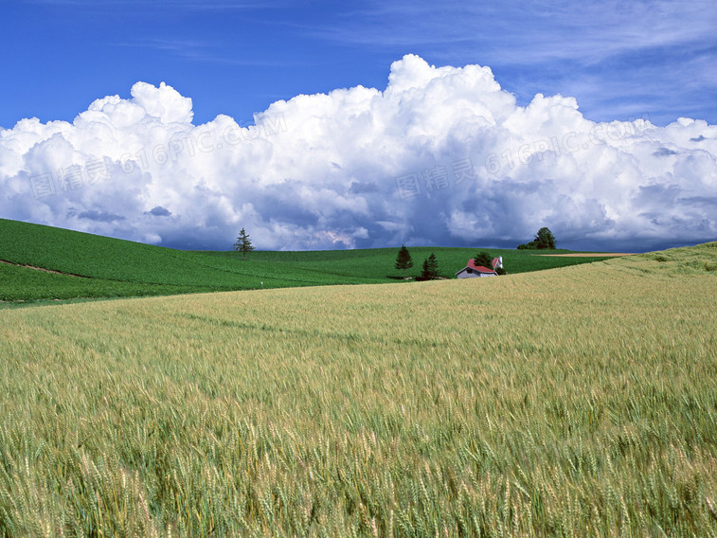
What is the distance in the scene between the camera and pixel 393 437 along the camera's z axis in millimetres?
2305

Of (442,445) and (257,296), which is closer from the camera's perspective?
(442,445)

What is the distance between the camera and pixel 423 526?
1.44 m

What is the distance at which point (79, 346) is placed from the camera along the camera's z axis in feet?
22.3

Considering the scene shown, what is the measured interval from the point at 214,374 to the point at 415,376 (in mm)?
2113

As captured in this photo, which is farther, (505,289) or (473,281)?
(473,281)

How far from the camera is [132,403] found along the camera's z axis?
3.34 m

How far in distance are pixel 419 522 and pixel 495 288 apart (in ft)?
66.6

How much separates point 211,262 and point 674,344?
67403mm

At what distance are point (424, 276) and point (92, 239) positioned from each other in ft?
182

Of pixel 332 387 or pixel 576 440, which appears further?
pixel 332 387

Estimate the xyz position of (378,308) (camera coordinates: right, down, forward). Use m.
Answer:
(0.61, 1.23, 12.88)

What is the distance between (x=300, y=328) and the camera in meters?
8.46

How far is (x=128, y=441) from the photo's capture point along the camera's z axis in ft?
8.34

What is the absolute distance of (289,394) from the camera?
3425 millimetres

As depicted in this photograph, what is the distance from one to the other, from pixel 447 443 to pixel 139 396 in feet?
8.50

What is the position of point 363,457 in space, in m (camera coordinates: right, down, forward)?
(0.02, 0.90, 2.00)

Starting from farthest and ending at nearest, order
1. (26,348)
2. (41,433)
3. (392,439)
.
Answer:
1. (26,348)
2. (41,433)
3. (392,439)

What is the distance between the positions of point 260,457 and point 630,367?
140 inches

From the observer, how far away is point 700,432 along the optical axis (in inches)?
93.4

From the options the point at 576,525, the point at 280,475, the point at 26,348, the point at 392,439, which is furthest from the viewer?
the point at 26,348

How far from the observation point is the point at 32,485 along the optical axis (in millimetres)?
1809

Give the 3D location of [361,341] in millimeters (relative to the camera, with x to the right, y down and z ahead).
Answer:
(45, 1176, 6726)
